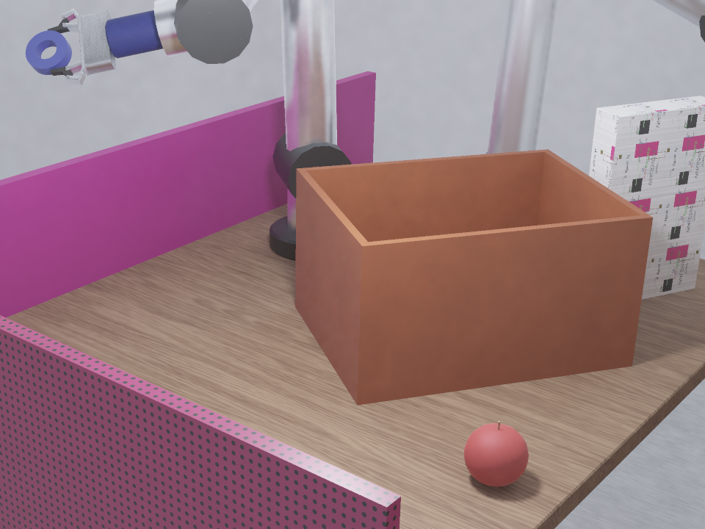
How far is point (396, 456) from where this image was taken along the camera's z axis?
1349mm

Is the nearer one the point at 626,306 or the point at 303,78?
the point at 626,306

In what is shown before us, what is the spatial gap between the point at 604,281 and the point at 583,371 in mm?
133

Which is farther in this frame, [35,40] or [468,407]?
[35,40]

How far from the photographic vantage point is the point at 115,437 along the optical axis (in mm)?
1122

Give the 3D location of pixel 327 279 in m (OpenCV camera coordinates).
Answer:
(-0.034, 0.020, 1.532)

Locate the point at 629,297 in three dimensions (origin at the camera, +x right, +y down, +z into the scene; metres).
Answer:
(0.371, 0.045, 1.525)

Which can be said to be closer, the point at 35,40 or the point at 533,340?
the point at 533,340

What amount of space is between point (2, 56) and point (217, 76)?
764mm

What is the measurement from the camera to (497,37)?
13.431 ft

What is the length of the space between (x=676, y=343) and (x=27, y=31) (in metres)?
3.04

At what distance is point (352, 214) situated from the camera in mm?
1674

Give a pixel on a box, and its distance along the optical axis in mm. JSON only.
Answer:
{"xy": [658, 181], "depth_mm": 1696}

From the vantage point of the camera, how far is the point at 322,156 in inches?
71.51

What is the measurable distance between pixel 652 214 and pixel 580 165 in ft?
8.63

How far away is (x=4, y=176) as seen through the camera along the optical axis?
166.99 inches

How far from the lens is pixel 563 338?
59.72 inches

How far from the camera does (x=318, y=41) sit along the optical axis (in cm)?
175.9
